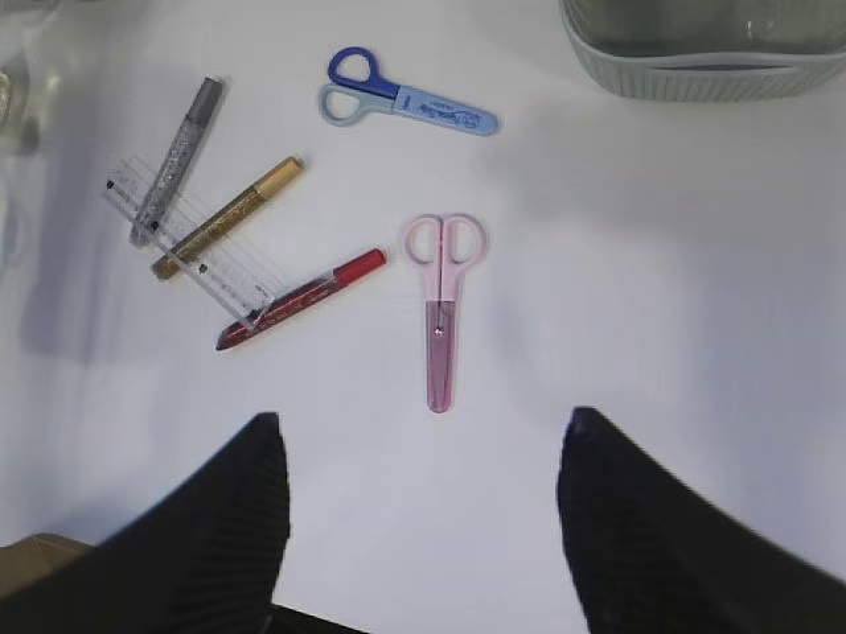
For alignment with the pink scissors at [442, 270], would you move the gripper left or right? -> Right.
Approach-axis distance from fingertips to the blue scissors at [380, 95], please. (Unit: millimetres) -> 343mm.
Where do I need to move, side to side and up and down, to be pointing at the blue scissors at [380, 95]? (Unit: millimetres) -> Left 19mm, up 14mm.
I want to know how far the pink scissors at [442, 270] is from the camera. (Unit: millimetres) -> 409mm.
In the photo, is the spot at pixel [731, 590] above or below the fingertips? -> Below.
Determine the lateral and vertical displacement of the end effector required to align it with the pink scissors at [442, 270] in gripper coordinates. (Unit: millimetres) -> Right 19mm, down 83mm.
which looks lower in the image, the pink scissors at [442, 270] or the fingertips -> The fingertips.
